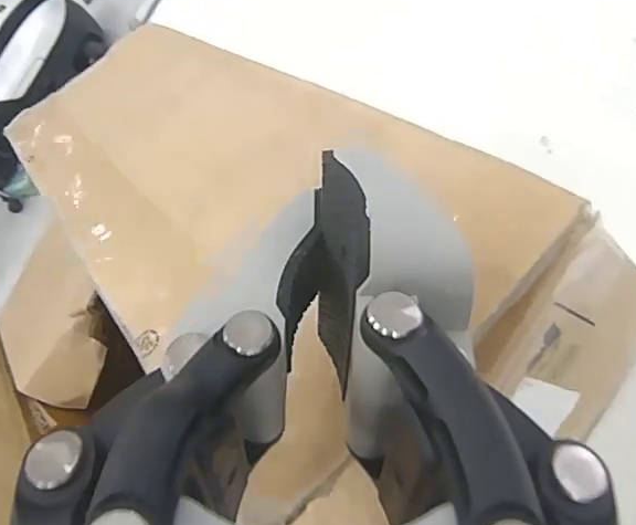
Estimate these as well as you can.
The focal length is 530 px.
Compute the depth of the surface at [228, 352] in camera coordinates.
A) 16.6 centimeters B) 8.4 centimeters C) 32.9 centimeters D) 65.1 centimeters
B)
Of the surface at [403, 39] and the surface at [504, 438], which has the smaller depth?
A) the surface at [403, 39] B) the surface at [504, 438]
B)
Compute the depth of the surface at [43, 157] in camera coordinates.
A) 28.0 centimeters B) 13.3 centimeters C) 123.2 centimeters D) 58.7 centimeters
A)
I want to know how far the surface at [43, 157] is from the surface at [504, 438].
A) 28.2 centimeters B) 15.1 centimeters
A)
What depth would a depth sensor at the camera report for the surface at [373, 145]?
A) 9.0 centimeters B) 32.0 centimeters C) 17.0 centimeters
C)
